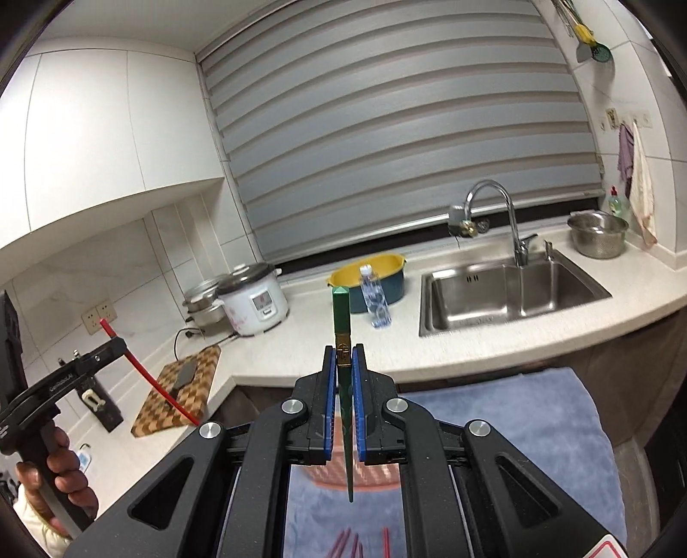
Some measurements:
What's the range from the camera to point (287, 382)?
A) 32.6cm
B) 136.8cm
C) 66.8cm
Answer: C) 66.8cm
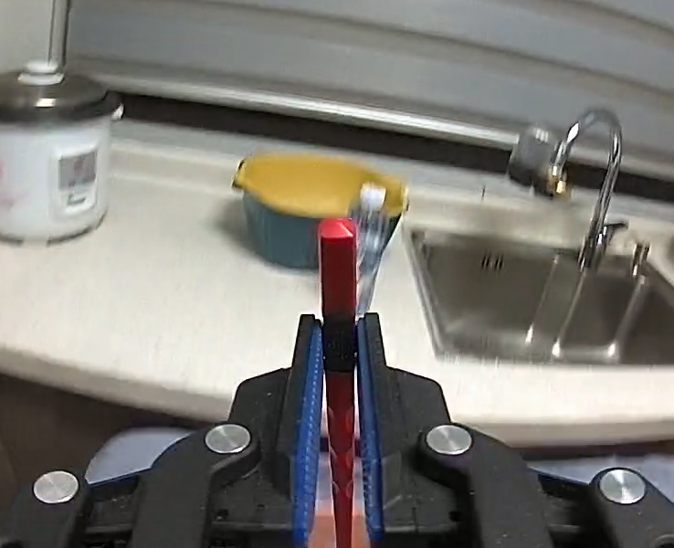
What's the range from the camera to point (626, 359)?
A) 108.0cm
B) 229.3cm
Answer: A) 108.0cm
